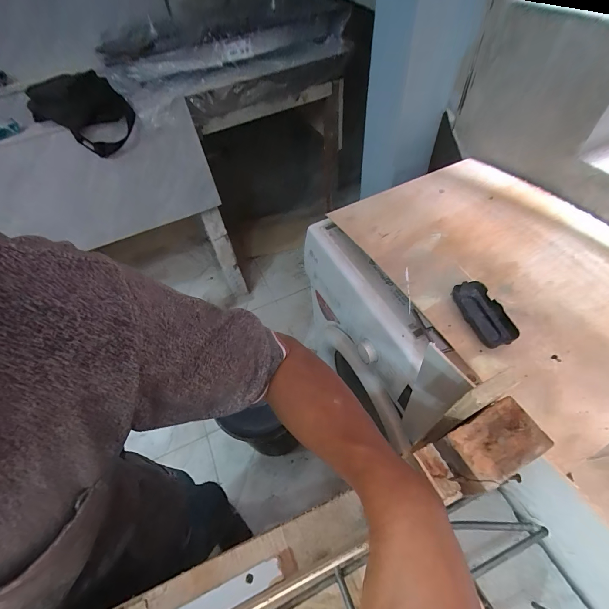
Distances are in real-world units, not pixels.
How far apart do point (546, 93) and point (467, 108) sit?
166mm

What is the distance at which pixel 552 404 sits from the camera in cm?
42.8

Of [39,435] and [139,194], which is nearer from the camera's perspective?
[39,435]

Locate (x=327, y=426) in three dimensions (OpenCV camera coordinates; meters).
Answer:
(0.020, 0.102, 0.267)

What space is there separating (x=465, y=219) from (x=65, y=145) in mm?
1023

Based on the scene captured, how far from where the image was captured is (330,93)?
109.1 centimetres

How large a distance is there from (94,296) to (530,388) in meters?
0.52

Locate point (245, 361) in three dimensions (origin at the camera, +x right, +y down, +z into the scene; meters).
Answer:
(-0.054, 0.052, 0.289)

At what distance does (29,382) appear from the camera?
0.16 meters

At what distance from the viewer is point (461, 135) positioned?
0.83 meters

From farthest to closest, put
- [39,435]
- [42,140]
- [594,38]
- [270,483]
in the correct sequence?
1. [270,483]
2. [42,140]
3. [594,38]
4. [39,435]

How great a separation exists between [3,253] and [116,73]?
937mm

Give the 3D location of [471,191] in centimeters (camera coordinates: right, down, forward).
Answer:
(36.1, -24.6, 68.8)

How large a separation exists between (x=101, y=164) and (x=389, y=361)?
3.063ft

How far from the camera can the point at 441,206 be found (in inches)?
25.94

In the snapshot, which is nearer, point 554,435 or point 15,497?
point 15,497

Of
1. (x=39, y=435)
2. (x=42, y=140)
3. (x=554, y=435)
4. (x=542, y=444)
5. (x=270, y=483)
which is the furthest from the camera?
(x=270, y=483)

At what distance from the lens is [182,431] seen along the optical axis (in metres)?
1.29

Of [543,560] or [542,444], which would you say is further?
[543,560]

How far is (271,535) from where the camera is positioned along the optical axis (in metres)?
0.33

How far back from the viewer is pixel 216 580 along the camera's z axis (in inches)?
11.98

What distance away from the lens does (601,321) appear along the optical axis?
48.6cm

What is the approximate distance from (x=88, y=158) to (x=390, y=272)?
0.88 metres
